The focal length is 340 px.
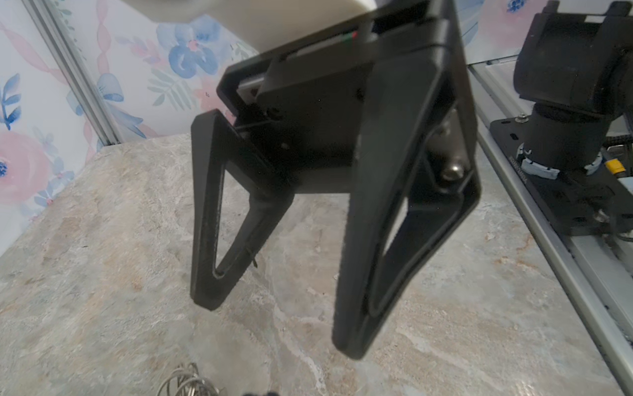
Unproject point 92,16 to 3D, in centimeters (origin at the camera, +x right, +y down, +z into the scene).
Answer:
(-44.0, -33.4, 61.0)

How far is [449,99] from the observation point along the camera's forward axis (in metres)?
0.109

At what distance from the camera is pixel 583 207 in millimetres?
365

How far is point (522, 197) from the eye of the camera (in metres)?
0.396

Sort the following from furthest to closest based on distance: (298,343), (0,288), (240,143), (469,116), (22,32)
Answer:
(22,32) > (0,288) > (298,343) > (240,143) > (469,116)

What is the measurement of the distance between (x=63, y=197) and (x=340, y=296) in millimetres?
652

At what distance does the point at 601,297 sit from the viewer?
1.026 ft

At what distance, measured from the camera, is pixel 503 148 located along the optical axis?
1.483ft

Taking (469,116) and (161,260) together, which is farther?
(161,260)

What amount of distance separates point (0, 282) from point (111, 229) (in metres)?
0.165

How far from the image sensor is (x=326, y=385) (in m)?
0.264

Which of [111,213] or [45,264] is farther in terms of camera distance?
[111,213]

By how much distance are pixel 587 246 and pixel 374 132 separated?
331mm

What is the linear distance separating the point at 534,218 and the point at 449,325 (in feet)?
0.503

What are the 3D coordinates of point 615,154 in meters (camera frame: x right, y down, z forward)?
(0.314, -0.042, 0.427)

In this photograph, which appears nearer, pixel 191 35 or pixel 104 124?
pixel 191 35

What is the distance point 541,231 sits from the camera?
361 millimetres

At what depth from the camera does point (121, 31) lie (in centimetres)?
62.8

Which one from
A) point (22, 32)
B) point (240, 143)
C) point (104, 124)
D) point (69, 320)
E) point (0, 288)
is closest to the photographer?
point (240, 143)

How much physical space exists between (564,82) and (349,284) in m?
0.337

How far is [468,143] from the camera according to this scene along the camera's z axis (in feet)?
0.420

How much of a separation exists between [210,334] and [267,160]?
0.700ft

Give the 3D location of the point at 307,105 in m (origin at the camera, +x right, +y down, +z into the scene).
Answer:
(-0.005, -0.033, 0.134)
